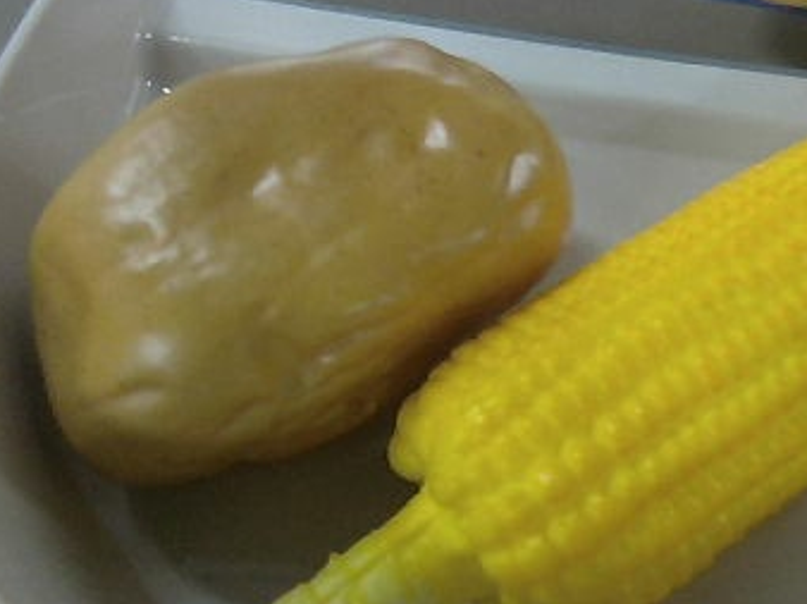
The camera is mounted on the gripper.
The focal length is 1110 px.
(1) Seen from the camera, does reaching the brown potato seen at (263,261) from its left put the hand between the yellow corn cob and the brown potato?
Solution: no
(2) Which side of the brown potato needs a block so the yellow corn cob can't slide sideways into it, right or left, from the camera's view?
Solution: right
